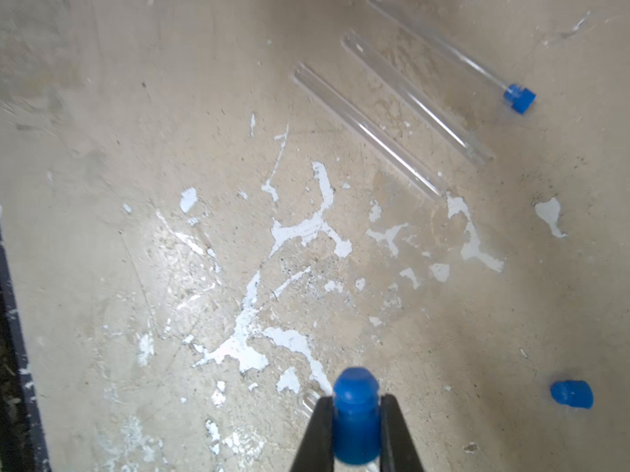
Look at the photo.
the blue stopper seen at (356, 419) width, estimated: 1.3 centimeters
stoppered tube pixel: (449, 47)
